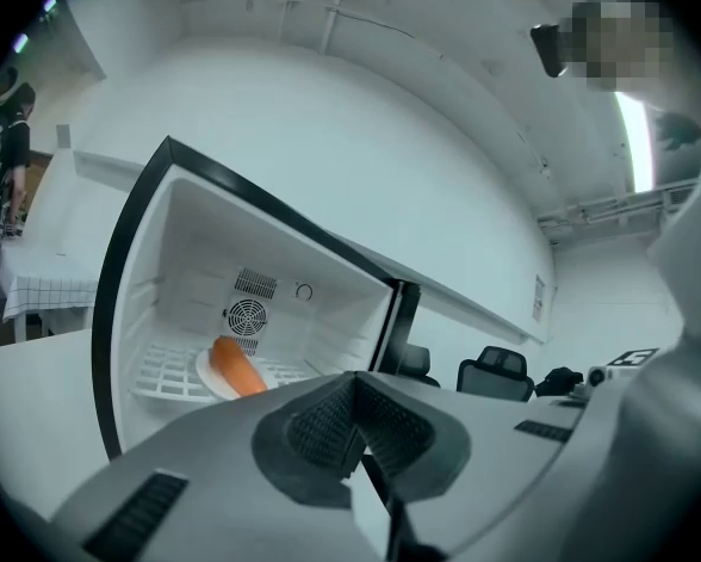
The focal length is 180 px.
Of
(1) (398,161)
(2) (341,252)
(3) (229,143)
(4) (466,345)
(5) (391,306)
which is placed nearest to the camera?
(2) (341,252)

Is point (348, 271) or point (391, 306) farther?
point (391, 306)

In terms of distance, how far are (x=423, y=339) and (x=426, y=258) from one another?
553mm

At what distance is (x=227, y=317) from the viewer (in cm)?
32.7

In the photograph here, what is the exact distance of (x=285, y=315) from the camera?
42.6 cm

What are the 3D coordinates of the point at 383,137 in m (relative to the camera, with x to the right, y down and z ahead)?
(0.221, -0.972, 1.024)

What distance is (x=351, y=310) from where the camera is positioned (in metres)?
0.40

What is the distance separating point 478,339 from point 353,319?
1.56 meters

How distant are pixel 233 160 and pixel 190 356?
3.264ft

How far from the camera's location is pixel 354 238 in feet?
3.10

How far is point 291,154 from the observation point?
851 mm

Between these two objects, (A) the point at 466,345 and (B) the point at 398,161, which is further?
(A) the point at 466,345

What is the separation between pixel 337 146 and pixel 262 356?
44.58 inches

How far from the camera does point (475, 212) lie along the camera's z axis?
128.0 centimetres

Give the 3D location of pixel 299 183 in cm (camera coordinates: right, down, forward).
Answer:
(-26.7, -51.6, 86.4)

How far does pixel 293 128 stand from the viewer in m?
0.85

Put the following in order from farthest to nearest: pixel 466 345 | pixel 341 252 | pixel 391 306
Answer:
pixel 466 345, pixel 391 306, pixel 341 252

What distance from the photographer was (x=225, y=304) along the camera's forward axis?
32.6cm

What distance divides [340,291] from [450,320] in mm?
1143

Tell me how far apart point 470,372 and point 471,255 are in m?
0.86

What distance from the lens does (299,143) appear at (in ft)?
2.83

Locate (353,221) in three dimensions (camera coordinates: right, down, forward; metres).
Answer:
(0.016, -0.323, 0.945)

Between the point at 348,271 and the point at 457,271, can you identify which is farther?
the point at 457,271
